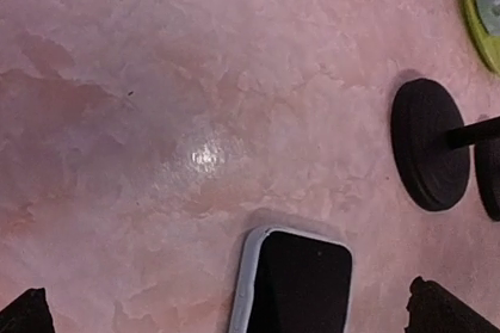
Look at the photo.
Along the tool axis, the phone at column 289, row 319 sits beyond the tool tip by 6.5cm.
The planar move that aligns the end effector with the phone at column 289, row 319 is 3.2cm to the right and 9.7cm down.
